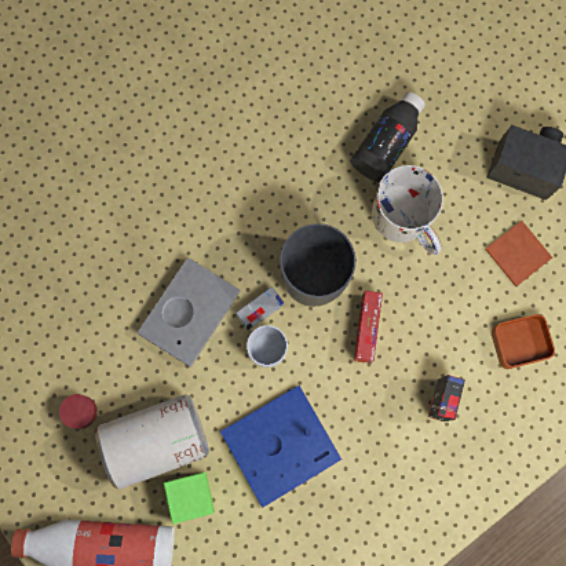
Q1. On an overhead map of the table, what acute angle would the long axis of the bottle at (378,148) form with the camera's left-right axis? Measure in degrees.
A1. Around 56 deg.

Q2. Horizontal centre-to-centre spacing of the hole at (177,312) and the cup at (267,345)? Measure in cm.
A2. Around 11.4 centimetres.

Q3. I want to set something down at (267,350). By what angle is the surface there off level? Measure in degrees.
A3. Around 0 deg.

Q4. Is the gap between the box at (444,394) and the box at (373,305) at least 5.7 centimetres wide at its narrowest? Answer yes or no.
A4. Yes.

